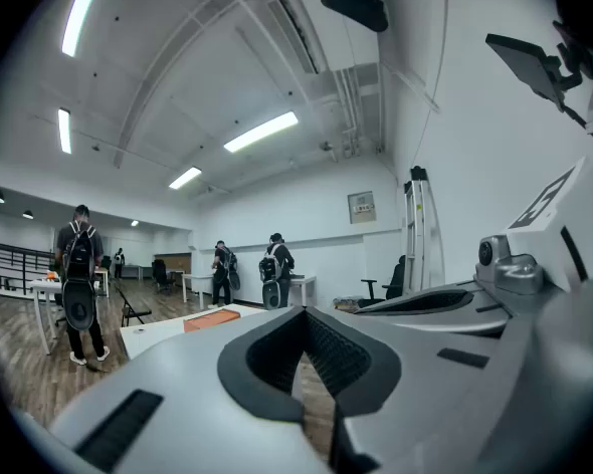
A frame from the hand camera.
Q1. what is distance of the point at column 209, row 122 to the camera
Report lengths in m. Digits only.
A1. 2.038

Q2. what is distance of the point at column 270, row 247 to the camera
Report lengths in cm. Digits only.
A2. 250.0

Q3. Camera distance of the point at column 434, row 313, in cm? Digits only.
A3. 6.3

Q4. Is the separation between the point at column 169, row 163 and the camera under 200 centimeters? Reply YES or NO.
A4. NO

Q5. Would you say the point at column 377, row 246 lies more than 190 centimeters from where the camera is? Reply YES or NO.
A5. YES

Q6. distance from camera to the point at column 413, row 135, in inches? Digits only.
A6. 48.0

